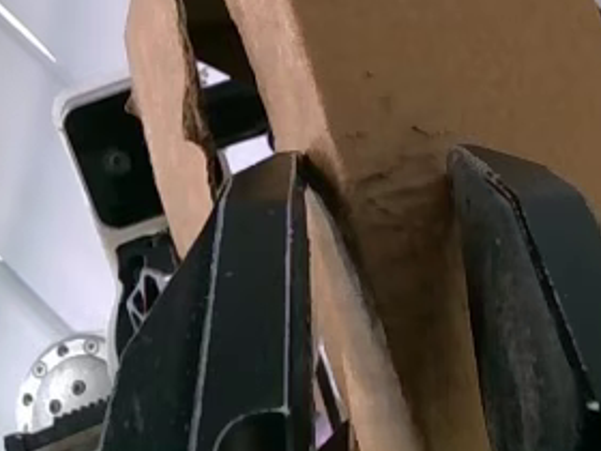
true distance the spot at pixel column 501, row 230 to the spot at pixel column 277, row 190 ... 2.2 cm.
camera range to the spot at pixel column 207, row 308 ... 6.9 cm.
the spot at pixel column 501, row 230 camera distance ... 7.9 cm.
the spot at pixel column 484, row 252 or the spot at pixel column 269, row 67 in front ... The spot at pixel column 484, row 252.
the spot at pixel column 277, row 190 distance from lens ... 8.3 cm.
direct distance the spot at pixel column 269, row 67–the spot at pixel column 207, row 308 ... 4.9 cm.
